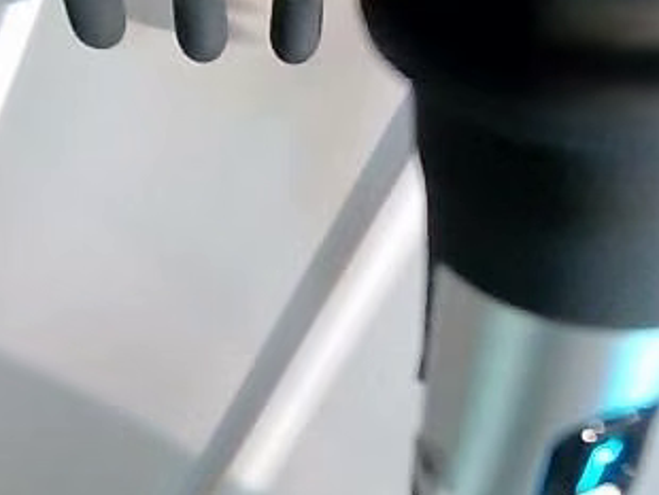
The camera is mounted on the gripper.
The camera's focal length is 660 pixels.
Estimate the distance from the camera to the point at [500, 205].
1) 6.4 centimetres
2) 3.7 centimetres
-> 1
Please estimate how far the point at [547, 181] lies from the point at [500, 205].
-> 0.5 centimetres
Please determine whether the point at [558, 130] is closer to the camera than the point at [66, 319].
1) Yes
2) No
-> 1
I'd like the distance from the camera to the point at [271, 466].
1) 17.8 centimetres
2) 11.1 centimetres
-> 1
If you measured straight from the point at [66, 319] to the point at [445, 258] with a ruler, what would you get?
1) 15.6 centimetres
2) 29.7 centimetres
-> 1
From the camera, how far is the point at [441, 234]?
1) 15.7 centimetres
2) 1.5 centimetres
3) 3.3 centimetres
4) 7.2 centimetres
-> 4
